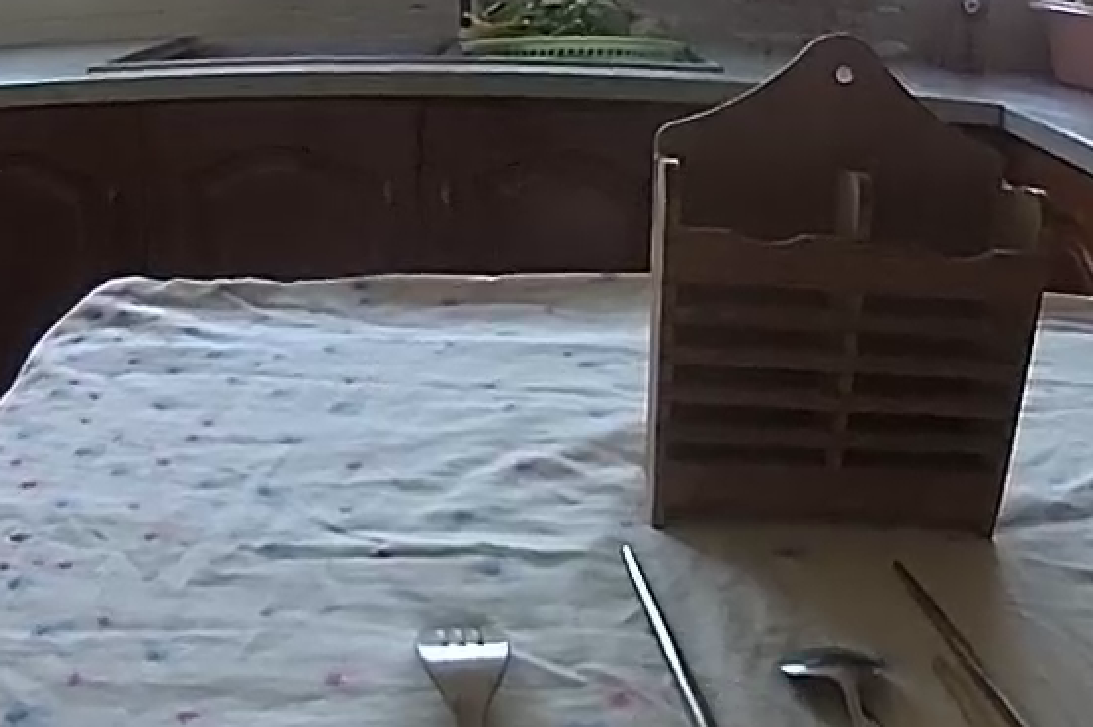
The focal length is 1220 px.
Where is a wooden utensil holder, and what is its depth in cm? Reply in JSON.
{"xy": [842, 249], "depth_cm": 42.4}
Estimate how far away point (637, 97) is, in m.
1.399
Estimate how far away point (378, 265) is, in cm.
148.9
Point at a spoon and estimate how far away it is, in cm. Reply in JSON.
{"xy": [833, 668], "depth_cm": 36.9}
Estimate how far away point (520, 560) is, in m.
0.439
